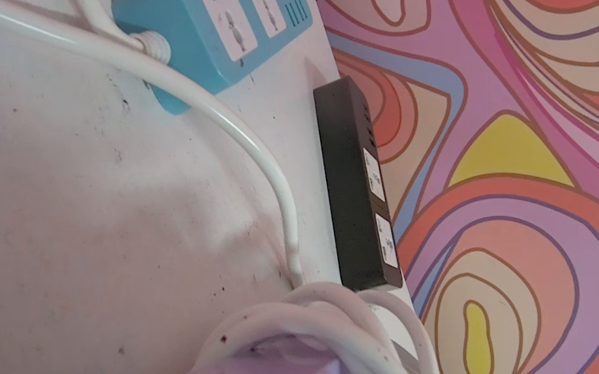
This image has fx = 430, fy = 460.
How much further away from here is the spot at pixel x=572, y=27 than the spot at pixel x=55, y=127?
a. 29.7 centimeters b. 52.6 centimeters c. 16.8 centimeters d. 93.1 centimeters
a.

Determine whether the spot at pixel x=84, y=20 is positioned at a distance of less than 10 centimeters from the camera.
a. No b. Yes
a.

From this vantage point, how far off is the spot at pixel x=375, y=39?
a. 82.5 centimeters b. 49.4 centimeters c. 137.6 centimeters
b.

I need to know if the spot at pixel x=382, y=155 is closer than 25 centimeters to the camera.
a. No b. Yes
a.

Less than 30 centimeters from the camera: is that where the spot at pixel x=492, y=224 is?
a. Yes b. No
b.

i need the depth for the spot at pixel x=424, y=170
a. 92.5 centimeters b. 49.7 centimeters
b.

